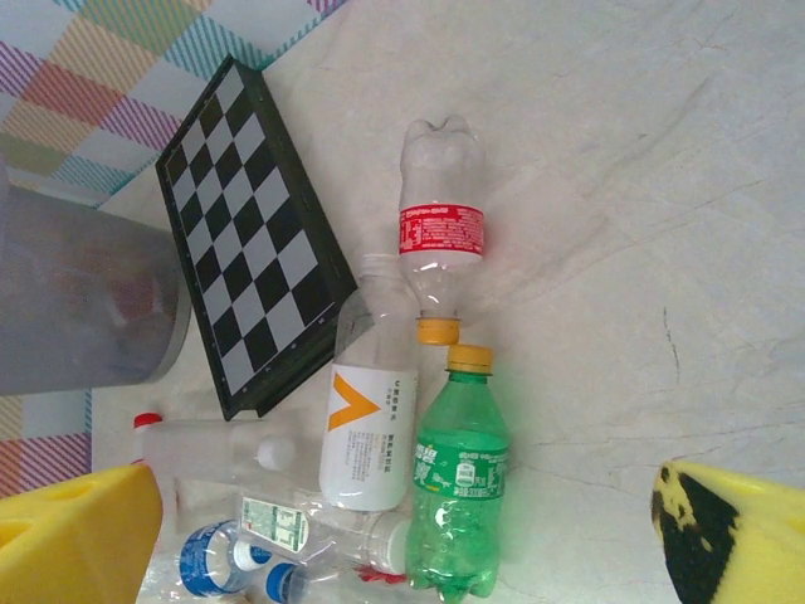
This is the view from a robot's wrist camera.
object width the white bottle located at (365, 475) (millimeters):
60
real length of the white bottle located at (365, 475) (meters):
0.18
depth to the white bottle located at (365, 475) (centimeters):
34
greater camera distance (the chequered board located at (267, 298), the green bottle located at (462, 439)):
chequered board
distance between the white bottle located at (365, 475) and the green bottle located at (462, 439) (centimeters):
8
